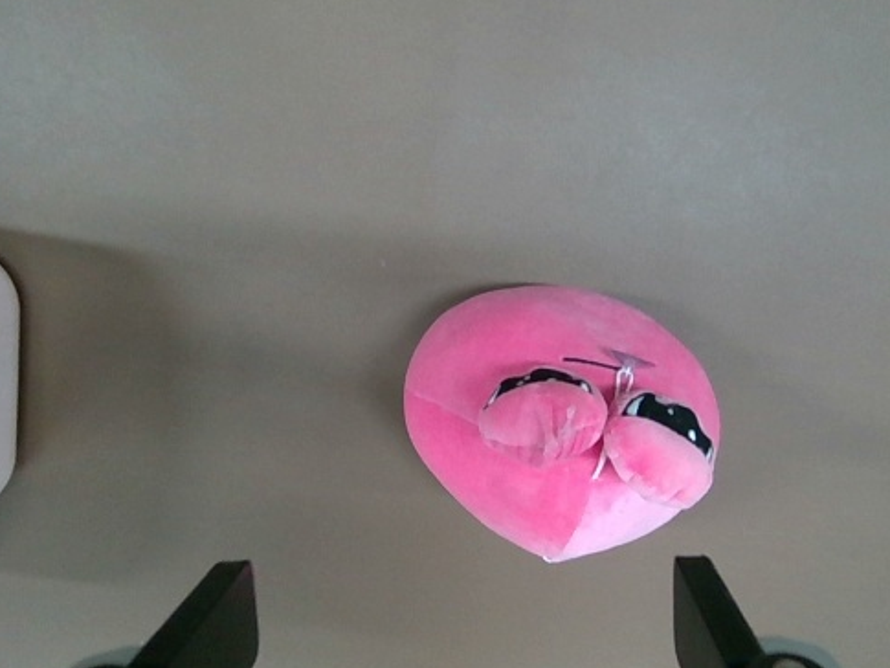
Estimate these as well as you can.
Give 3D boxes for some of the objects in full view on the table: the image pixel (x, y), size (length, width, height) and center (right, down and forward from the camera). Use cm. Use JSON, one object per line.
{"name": "pink plush toy", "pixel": [569, 423], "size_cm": [15.5, 13.5, 19.2], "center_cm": [5.8, 4.0, 39.5]}

